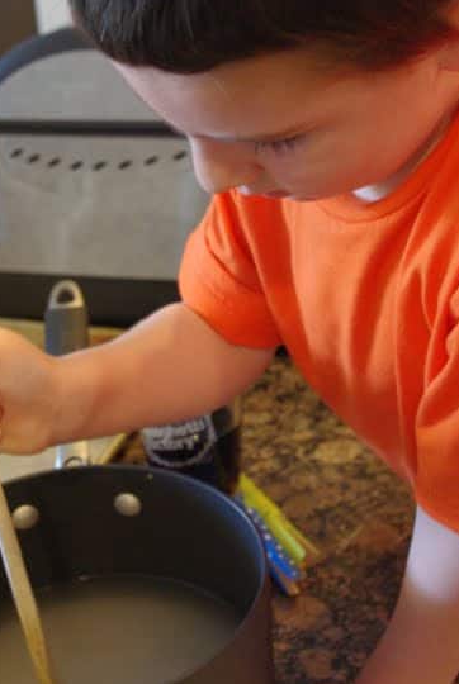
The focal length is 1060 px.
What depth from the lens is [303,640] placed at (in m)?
0.66

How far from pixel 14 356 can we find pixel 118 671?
0.19 metres

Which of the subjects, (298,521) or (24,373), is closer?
(24,373)

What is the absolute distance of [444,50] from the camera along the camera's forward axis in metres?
0.46

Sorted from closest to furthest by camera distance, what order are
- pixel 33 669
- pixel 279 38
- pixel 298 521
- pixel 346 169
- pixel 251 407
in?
pixel 279 38 < pixel 346 169 < pixel 33 669 < pixel 298 521 < pixel 251 407

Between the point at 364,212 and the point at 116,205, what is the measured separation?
42 centimetres

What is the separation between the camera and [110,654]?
1.96ft

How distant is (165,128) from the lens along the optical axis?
3.07ft

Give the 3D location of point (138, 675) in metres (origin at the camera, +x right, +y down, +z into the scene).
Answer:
(-0.05, 0.18, 0.58)

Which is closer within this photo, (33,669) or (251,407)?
(33,669)

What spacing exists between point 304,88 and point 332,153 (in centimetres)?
5

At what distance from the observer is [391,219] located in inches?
22.4

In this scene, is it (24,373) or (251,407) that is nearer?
(24,373)

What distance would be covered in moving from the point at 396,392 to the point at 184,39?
0.91 ft

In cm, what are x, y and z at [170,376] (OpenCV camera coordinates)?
(-4, 2, 71)

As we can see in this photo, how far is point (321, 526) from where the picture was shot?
751 millimetres

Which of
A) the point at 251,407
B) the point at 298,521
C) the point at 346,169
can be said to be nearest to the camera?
the point at 346,169

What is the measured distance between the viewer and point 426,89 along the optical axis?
0.48 m

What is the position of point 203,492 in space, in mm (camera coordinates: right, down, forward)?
(-14, 83, 593)

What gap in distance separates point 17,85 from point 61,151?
0.08m

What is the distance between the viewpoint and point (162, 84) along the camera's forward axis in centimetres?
45

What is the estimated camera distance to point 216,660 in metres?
0.46

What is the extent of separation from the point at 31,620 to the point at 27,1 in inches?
145
